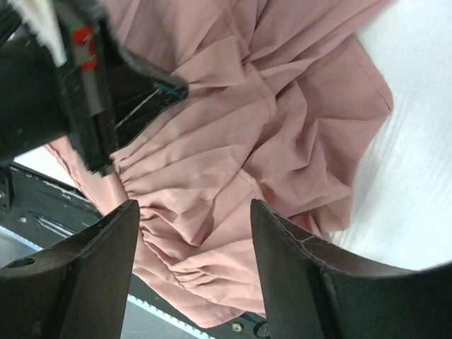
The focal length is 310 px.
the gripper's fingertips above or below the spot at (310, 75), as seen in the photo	below
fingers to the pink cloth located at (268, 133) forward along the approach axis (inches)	3.5
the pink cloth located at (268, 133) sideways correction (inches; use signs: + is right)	2.2
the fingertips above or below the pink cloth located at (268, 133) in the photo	below
